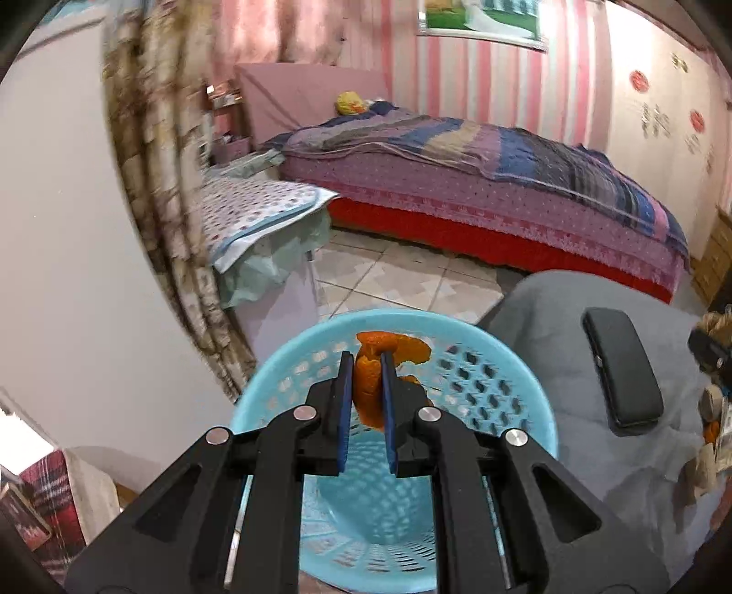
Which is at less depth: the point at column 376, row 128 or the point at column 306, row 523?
point at column 306, row 523

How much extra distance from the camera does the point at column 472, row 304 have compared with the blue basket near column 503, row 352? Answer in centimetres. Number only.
81.1

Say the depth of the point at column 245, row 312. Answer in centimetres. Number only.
63.5

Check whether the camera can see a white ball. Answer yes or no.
No.

